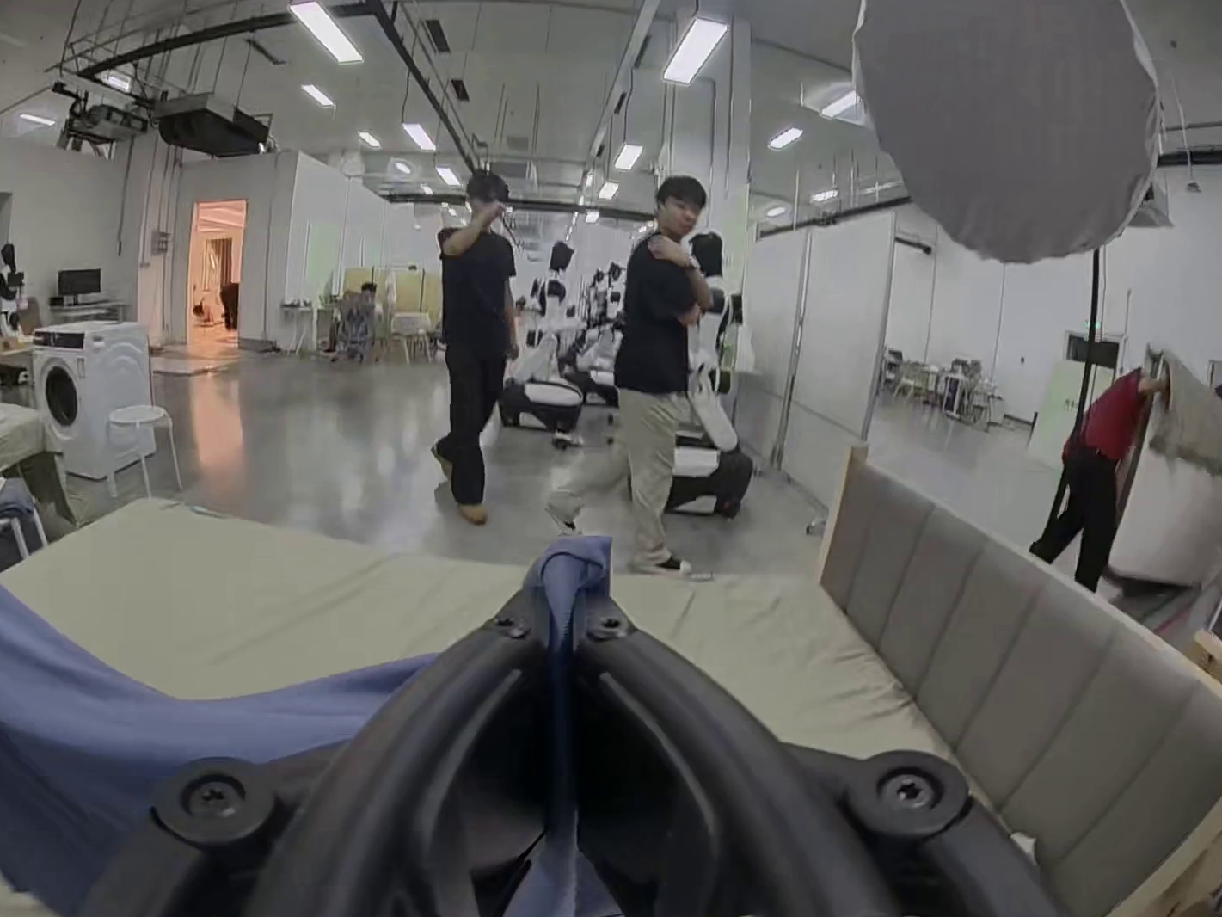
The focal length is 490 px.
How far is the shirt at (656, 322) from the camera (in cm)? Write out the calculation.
True size ≈ 53.1 cm
Edge pixels: (649, 393), (664, 260)
Size in the image = √((664 − 649)² + (393 − 260)²) = 134 px
Depth = focal length × true size ÷ size in the image = 490 × 53.1 ÷ 134 = 194.2 cm
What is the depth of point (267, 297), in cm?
674.2
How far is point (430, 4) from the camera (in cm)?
550.6
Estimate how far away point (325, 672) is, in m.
0.696
